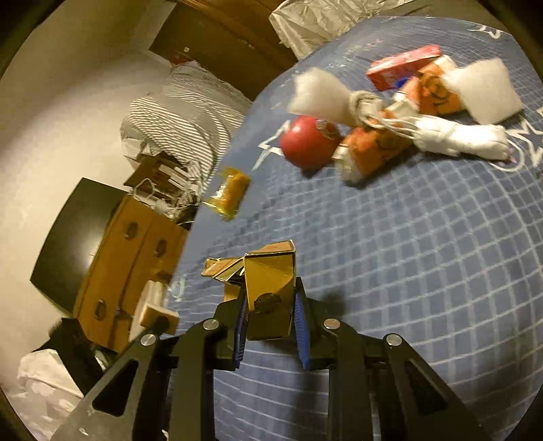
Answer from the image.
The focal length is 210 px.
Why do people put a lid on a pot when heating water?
A lid keeps the heat in, so the water boils faster.
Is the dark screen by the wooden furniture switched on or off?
It looks switched off, since the screen is dark.
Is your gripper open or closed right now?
Partly closed, around an object
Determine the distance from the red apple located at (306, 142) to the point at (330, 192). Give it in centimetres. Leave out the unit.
7
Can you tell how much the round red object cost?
No, I can't tell its price from what I see.
